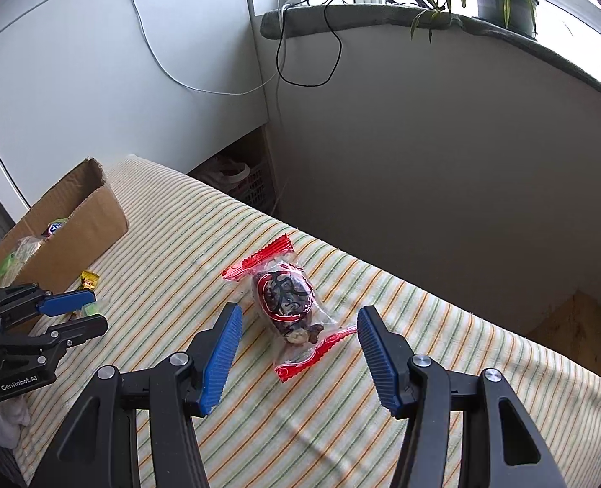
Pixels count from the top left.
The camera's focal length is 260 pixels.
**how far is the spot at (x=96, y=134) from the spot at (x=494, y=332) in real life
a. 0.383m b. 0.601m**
b. 0.601m

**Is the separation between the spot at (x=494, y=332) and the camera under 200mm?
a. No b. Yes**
b. Yes

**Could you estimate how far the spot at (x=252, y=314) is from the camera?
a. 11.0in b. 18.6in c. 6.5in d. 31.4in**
c. 6.5in

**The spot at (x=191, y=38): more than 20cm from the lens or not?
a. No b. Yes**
b. Yes

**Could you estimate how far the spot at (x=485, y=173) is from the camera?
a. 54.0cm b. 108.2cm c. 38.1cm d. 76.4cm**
c. 38.1cm

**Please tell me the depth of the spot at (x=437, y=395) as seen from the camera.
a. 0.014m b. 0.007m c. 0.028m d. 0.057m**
d. 0.057m

